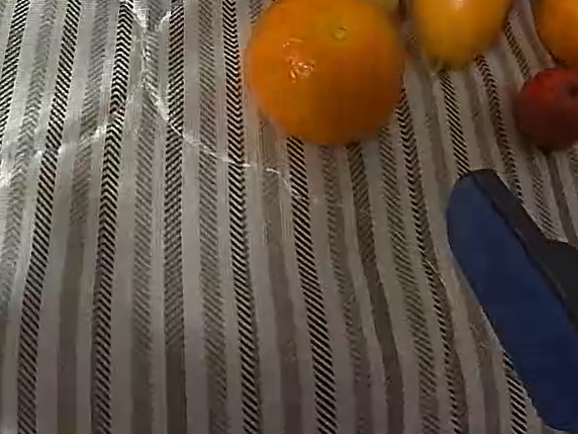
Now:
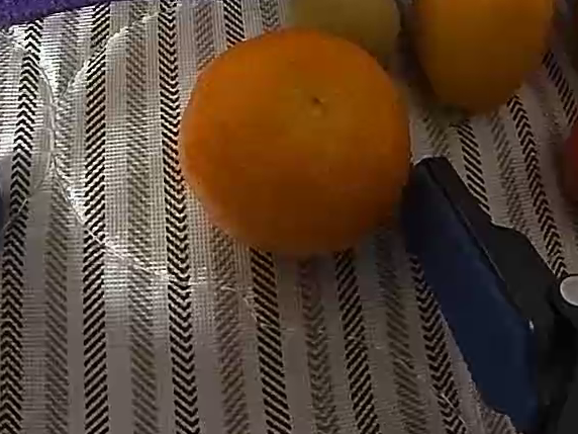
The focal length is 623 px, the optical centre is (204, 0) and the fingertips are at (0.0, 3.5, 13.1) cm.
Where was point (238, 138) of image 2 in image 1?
[281, 58]
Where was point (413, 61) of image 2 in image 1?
[408, 27]
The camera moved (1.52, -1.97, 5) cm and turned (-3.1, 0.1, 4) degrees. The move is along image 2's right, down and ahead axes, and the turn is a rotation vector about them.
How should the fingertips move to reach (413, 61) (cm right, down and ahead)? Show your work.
Match in image 1: (408, 27)
Lens distortion: small
With the camera's turn undone = (408, 27) rotated by (3.1, -0.1, -4) degrees = (407, -21)
Shift in y = -21 - 61 = -82 px
Pixels from centre = -21 - 0 = -21 px
Depth = (focal length × move down - pixels from centre × move ahead) / shift = (623 × (-1.97) - (-21) × 5) / (-82) = (-1227.31 - (-105)) / (-82) = -1122.31 / (-82) = 13.7 cm
Right of the camera ≈ 4.8 cm
Down from the camera ≈ 1.4 cm
Offset = (right, down, depth) - fingertips = (4.8, 1.4, 13.7) - (0.0, 3.5, 13.1) = (4.8, -2.1, 0.6) cm
Between the fingers? no
